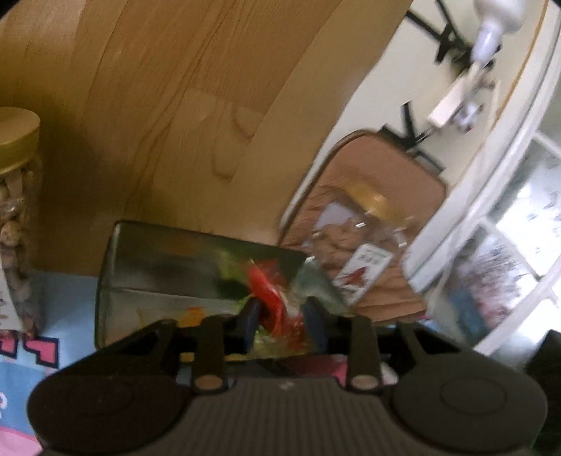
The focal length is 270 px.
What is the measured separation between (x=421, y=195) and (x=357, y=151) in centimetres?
20.5

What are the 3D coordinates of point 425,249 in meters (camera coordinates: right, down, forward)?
(0.348, 0.049, 0.564)

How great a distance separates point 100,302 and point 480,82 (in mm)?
499

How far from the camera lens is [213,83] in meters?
0.21

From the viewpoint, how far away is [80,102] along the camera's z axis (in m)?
0.16

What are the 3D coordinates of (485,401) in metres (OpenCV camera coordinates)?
(0.051, 0.042, 0.039)

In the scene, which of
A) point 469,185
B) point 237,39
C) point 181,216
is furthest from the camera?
point 469,185

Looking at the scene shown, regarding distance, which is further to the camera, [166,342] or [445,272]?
[445,272]

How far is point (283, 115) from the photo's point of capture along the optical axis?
26.0 cm

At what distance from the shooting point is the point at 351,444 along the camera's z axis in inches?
1.45

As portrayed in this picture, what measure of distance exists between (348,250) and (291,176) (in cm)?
11.3

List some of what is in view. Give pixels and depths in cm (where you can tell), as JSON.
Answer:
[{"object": "dark green tin box", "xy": [145, 260]}, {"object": "gold-lidded nut jar", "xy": [14, 210]}, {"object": "red snack packet", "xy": [271, 299], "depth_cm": 14.3}, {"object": "cartoon-print cloth", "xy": [17, 356]}]

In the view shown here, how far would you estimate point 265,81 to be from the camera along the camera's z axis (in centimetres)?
22.6

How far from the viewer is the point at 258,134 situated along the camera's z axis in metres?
0.26

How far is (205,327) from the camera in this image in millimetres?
87

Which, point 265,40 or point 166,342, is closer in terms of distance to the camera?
point 166,342

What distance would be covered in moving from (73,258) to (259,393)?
0.866 ft

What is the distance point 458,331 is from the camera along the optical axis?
0.49 m
